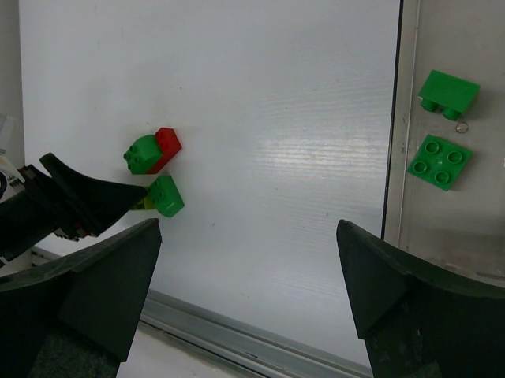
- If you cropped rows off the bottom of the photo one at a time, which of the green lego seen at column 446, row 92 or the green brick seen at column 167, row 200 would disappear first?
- the green brick
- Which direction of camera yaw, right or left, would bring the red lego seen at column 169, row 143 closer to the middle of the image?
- left
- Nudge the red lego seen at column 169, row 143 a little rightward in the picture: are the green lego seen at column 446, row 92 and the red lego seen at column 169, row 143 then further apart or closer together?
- closer together
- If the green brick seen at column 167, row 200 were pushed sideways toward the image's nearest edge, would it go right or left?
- left
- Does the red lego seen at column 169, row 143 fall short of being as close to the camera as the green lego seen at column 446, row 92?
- yes
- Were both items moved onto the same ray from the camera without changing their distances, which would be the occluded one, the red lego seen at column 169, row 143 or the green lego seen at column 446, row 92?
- the red lego
